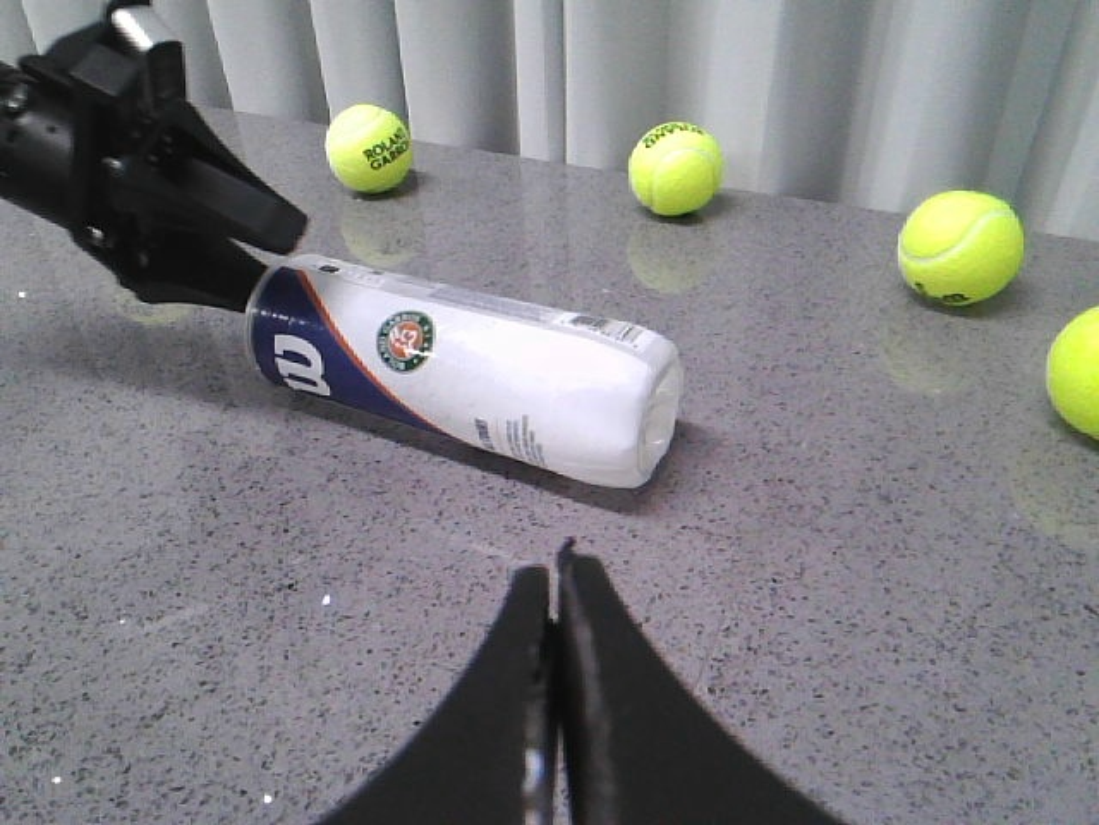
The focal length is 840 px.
How much is the width of the ball near [677, 164]? Say it as you would aloud.
seven centimetres
How far back from the lens is the ball near [677, 164]? Say it as you would aloud.
sixty centimetres
